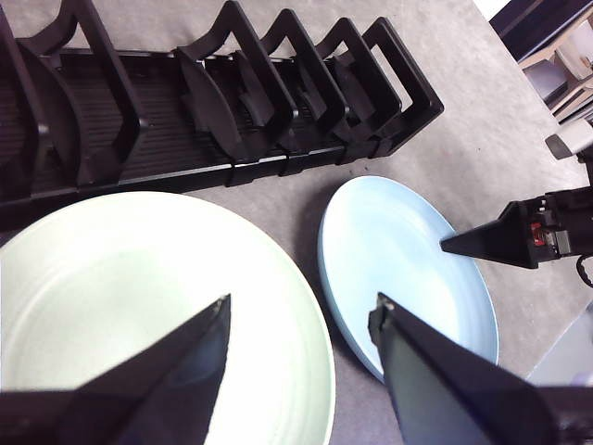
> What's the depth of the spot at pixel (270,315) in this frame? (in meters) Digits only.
0.289
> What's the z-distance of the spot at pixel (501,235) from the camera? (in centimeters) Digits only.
37.6
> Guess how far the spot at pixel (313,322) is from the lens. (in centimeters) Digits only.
28.7
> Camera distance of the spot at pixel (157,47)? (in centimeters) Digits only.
35.3
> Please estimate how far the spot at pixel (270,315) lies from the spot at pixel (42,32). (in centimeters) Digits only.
22.9
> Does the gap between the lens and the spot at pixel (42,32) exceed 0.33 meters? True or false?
false
